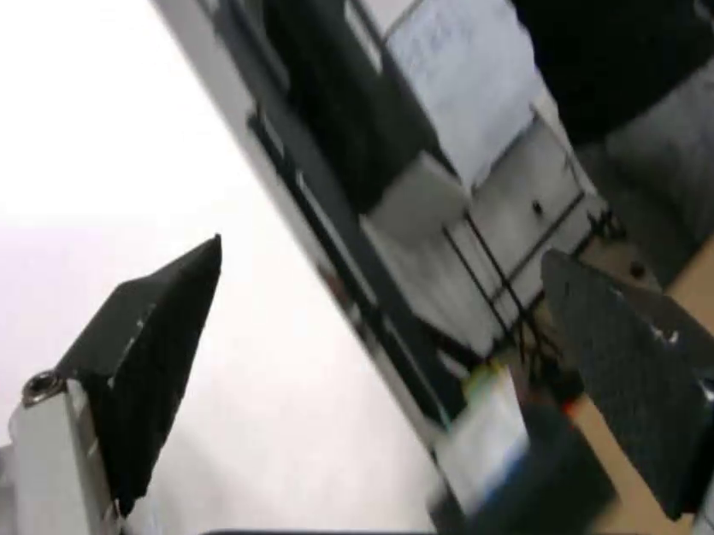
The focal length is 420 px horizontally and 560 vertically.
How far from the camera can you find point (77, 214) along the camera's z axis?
0.57 meters

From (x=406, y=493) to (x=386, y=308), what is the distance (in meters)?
0.25

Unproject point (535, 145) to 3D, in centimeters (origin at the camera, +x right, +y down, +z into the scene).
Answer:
(120.3, -61.8, 283.4)

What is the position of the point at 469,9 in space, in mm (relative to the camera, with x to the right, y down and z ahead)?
(725, -1257, 2709)

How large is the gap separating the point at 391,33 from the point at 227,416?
2449 millimetres

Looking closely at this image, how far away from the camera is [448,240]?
2688 millimetres

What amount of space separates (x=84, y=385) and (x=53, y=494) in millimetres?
20

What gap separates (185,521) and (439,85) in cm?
251.2

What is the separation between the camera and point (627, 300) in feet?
0.30

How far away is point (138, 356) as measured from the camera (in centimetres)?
8.5

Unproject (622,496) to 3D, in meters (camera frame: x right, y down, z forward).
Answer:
(0.321, 0.209, 0.509)

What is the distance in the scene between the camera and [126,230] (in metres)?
0.58

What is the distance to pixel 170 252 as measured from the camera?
596 mm

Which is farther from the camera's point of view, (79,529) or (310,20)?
(310,20)

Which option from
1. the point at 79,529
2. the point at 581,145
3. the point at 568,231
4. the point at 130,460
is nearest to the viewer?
the point at 79,529

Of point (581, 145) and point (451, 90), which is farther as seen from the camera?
point (451, 90)

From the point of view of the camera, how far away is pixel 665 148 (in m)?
0.95

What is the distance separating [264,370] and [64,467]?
564 millimetres

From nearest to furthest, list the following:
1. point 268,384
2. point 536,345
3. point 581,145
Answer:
1. point 268,384
2. point 581,145
3. point 536,345

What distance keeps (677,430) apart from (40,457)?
0.362 ft

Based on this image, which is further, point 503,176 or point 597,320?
point 503,176

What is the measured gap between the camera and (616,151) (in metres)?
1.02

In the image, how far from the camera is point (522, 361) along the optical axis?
2.40m
